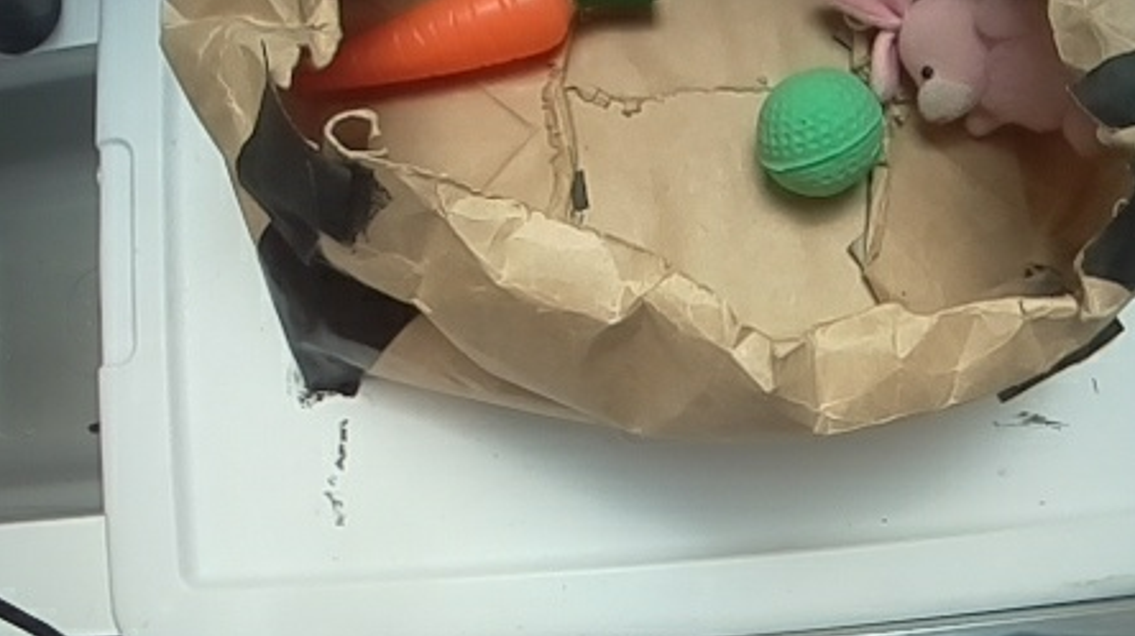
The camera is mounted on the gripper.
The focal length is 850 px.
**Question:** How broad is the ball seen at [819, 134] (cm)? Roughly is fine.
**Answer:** The ball seen at [819, 134]: about 4 centimetres.

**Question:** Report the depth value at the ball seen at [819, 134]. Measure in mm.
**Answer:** 266 millimetres.

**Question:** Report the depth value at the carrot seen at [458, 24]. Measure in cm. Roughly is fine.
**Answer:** Close to 28 centimetres.

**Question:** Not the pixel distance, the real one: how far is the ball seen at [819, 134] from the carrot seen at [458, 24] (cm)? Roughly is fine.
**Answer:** The distance is about 13 centimetres.

